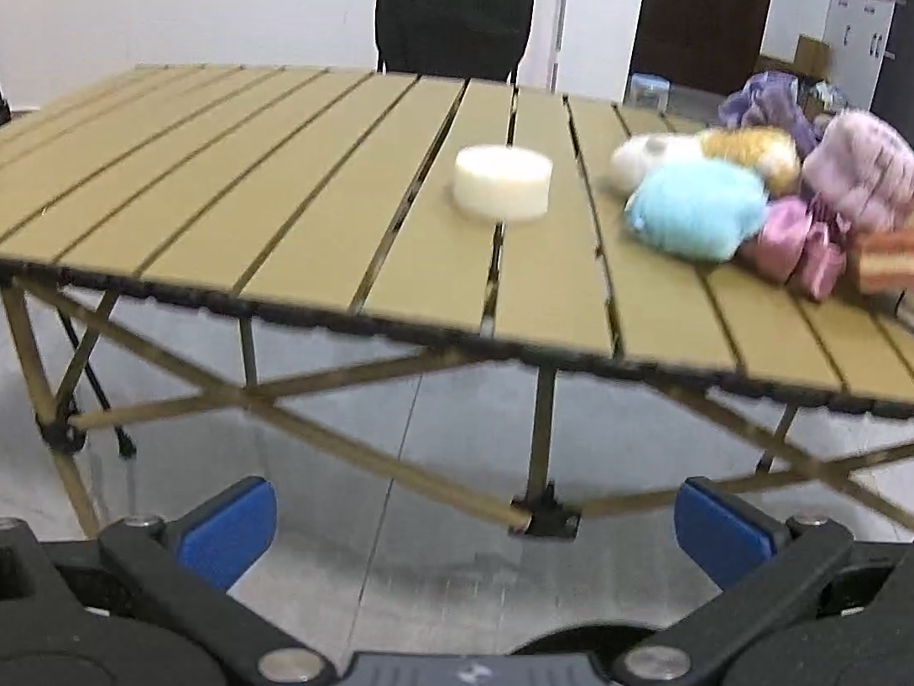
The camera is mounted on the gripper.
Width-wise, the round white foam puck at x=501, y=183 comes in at 0.058 meters.
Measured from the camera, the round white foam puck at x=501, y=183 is 0.360 meters away.
